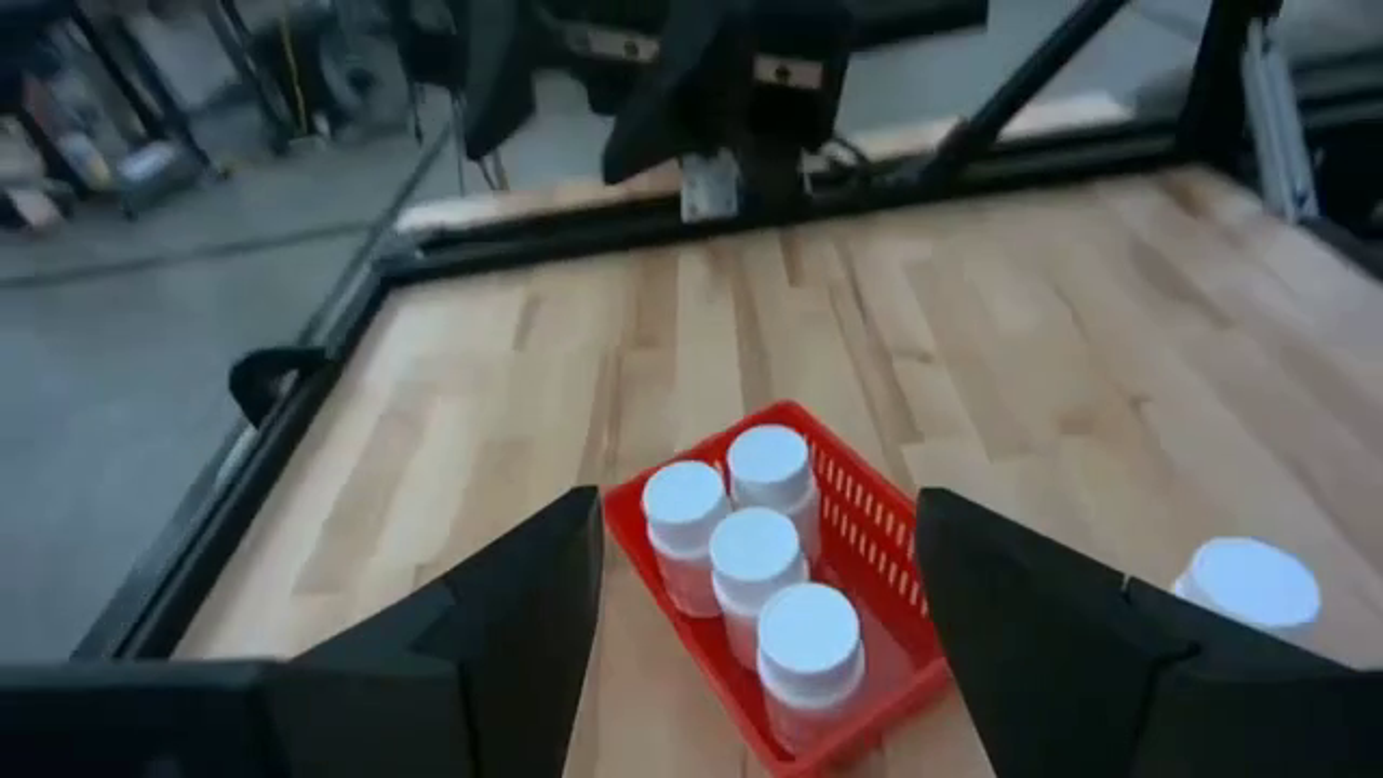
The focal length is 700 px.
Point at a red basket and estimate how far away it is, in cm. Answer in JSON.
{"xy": [867, 565], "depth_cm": 33.7}
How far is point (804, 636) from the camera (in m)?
0.242
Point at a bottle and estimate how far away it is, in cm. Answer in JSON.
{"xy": [757, 547], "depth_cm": 27.4}
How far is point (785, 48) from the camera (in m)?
0.250
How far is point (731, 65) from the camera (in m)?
0.253
